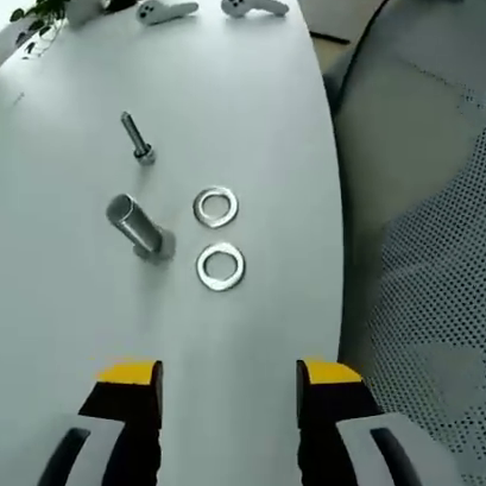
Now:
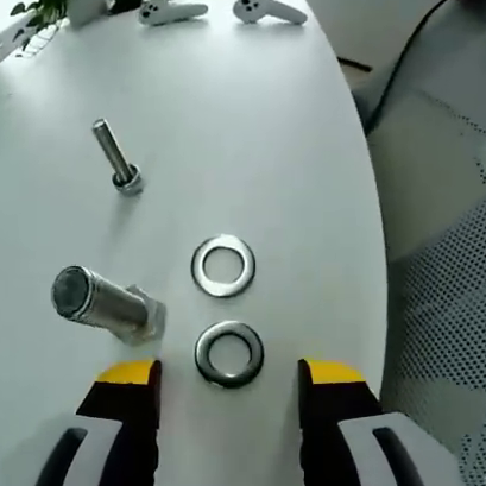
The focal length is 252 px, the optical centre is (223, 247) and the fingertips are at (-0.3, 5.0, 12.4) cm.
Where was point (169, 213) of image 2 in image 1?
[177, 174]
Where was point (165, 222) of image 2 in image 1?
[174, 181]
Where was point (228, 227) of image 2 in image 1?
[220, 181]
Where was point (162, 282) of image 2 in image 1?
[172, 219]
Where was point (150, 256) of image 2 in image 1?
[164, 203]
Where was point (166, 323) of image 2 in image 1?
[176, 245]
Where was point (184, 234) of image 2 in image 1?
[189, 187]
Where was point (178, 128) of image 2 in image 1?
[180, 114]
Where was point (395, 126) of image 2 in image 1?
[356, 104]
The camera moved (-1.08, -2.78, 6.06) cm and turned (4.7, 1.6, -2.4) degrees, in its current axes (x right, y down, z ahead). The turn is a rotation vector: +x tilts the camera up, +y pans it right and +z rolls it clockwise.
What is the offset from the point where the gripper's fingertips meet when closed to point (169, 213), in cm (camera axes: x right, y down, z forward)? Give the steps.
Match in image 1: (177, 174)
Lens distortion: too large to triangulate
Estimated depth ≈ 16.0 cm
Right of the camera ≈ -3.5 cm
Down from the camera ≈ -2.3 cm
Offset = (right, down, depth) − fingertips = (-3.5, -2.3, 16.0) − (-0.3, 5.0, 12.4) = (-3.2, -7.3, 3.6) cm
If I closed now, would that point be between the fingertips? no
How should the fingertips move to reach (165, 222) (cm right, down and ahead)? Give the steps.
Match in image 1: (174, 181)
Lens distortion: too large to triangulate
Estimated depth ≈ 15.7 cm
Right of the camera = (x − centre x) × depth / focal length = (165 − 223) × 15.7 / 252 = -3.6 cm
Down from the camera = (y − centre y) × depth / focal length = (222 − 247) × 15.7 / 252 = -1.6 cm
Offset = (right, down, depth) − fingertips = (-3.6, -1.6, 15.7) − (-0.3, 5.0, 12.4) = (-3.3, -6.6, 3.3) cm
If I closed now, would that point be between the fingertips? no
